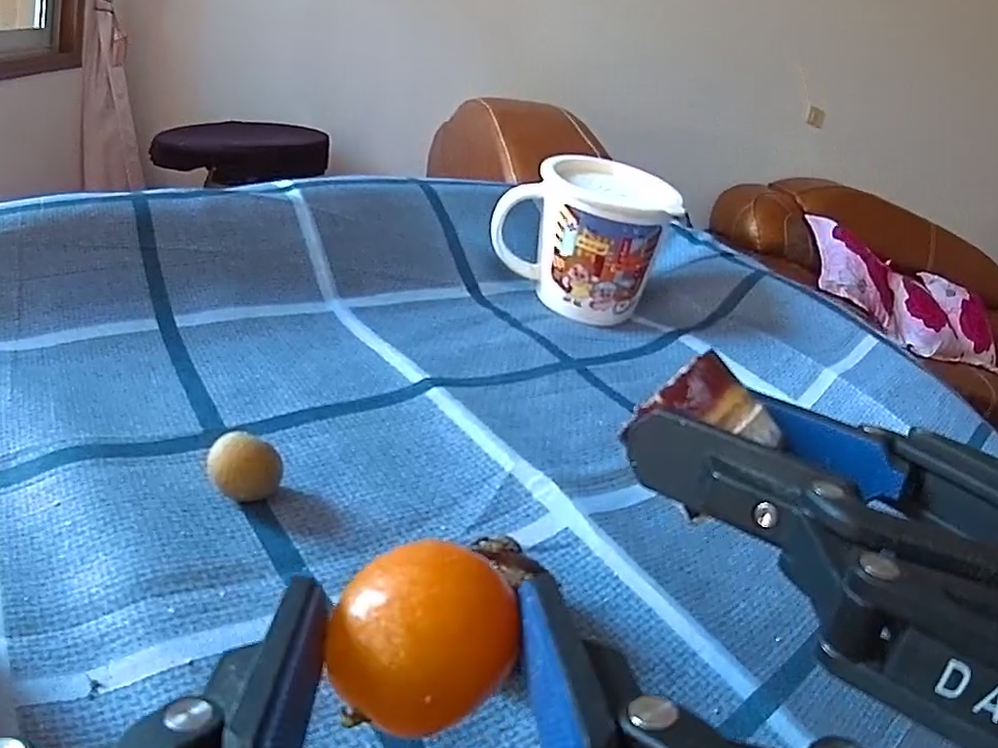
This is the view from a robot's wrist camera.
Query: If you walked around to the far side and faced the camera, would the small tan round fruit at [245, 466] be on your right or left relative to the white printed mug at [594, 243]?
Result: Right.
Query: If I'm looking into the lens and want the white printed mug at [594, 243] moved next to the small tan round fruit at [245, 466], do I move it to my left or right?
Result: Right.
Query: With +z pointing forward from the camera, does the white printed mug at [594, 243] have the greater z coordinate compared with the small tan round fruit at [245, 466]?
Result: Yes.
